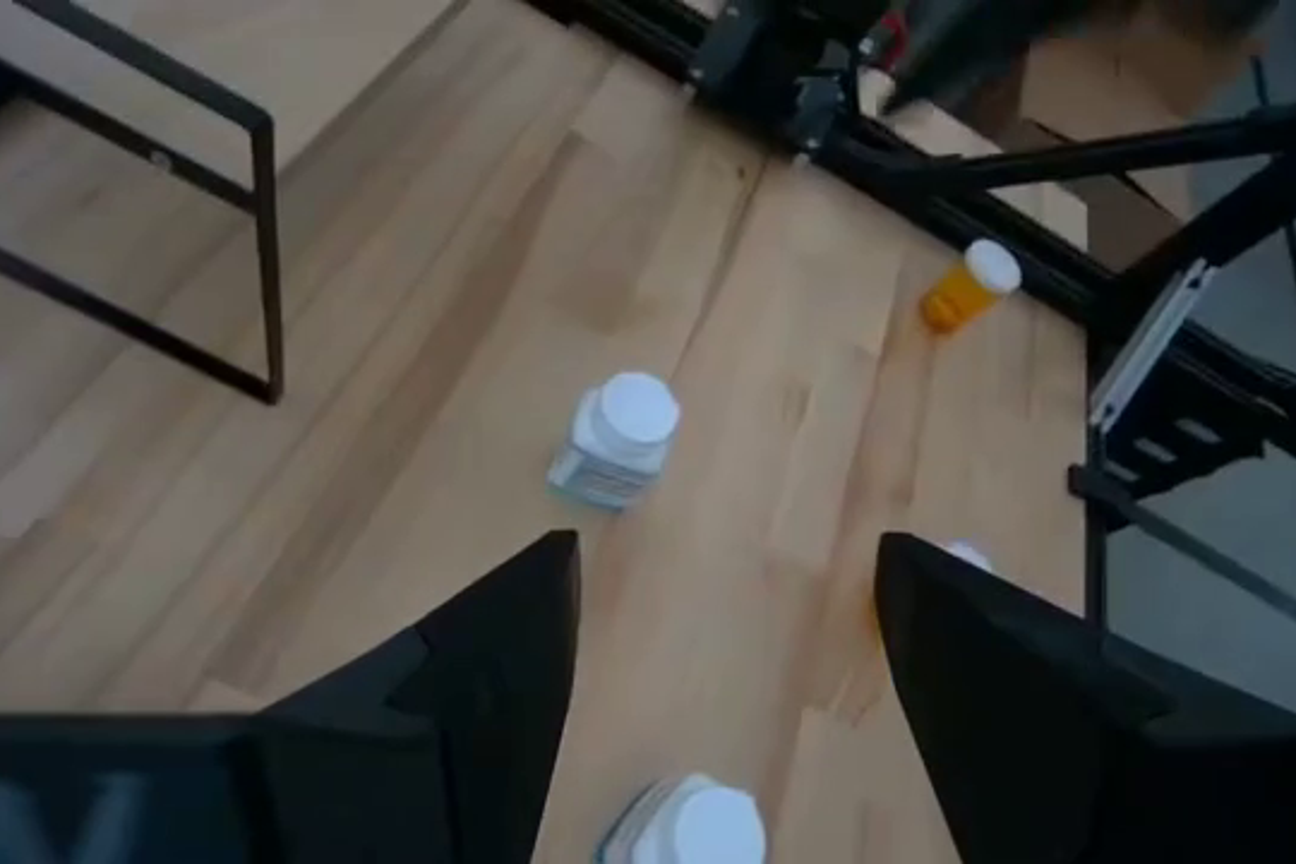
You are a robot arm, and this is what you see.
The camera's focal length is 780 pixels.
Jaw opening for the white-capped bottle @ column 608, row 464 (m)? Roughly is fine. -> Roughly 0.05 m.
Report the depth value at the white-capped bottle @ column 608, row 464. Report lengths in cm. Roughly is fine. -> Roughly 39 cm.
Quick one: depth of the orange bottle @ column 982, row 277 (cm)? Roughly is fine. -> Roughly 58 cm.
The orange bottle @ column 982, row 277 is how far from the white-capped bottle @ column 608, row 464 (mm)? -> Roughly 352 mm.
